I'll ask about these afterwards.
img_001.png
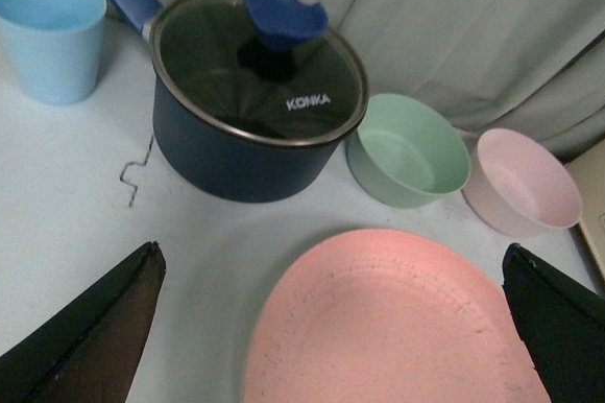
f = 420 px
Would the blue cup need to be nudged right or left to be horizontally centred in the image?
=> Right
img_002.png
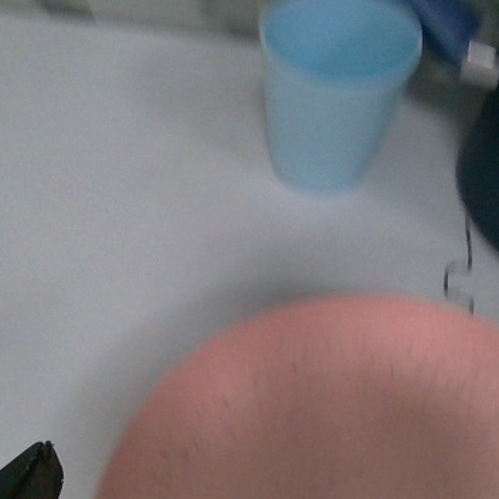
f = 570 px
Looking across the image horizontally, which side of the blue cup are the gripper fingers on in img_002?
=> Left
